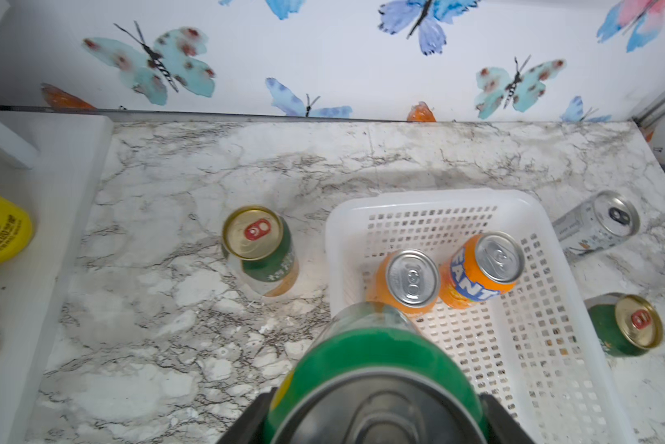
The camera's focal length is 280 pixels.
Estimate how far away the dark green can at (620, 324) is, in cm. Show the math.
Actual size ≈ 7.0 cm
Edges: (596, 333), (657, 312)
Size in the image = √((657 − 596)² + (333 − 312)²) = 65 px
Distance from the camera = focal length × actual size ÷ size in the image = 280 × 7.0 ÷ 65 = 30.2 cm
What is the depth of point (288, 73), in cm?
40.9
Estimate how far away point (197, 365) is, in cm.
31.0
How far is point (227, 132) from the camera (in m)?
0.422
